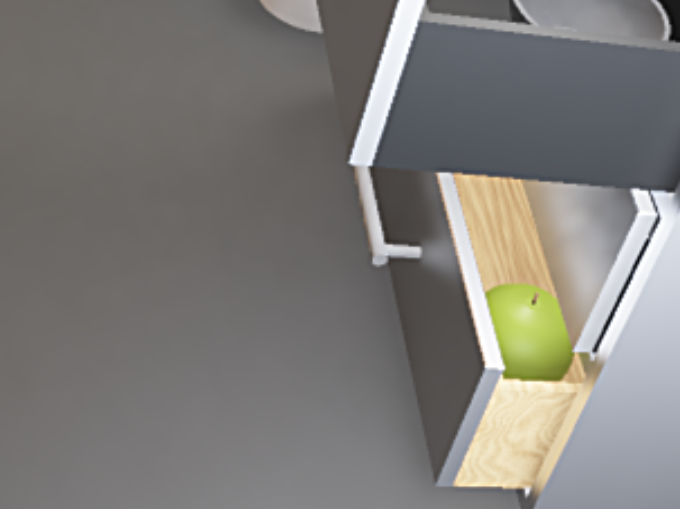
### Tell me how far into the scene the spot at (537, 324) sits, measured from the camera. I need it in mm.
1139 millimeters

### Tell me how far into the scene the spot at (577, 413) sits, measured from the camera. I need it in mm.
1053 millimeters

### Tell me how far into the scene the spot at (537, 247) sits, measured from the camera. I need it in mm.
1309 millimeters

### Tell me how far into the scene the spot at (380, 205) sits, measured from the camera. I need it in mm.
1291 millimeters

